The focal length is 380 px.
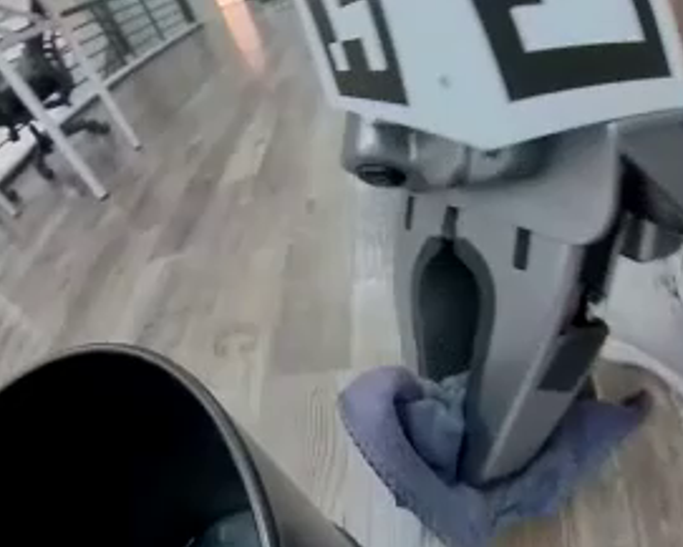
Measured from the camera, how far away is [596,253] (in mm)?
106

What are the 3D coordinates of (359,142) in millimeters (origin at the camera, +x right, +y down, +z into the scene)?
(6, -43, 130)

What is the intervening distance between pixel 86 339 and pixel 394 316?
1.720ft

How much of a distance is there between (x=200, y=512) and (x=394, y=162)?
198 millimetres

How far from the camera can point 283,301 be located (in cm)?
51.2

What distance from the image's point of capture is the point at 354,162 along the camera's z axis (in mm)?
136

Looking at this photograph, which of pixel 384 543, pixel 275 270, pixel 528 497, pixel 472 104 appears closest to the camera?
pixel 472 104

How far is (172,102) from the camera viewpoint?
1.740 metres

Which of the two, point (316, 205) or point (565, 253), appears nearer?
point (565, 253)

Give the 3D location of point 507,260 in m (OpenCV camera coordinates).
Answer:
(0.050, -0.006, 0.116)

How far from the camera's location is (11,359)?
0.626 m

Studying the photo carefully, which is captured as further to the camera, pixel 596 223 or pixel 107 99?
pixel 107 99

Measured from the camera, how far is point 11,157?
80.68 inches

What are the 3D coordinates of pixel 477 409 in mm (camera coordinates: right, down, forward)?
(50, 46, 128)

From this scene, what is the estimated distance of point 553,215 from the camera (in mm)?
97

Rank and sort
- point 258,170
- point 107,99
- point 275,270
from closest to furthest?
point 275,270 < point 258,170 < point 107,99

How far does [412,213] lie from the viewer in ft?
0.561

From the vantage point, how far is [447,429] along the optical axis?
0.411 feet

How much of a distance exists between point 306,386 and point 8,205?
1974 millimetres

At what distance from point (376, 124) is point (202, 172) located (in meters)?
0.907

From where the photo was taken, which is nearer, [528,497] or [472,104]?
[472,104]

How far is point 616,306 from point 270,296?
40.6cm

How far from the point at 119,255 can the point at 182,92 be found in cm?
141.1
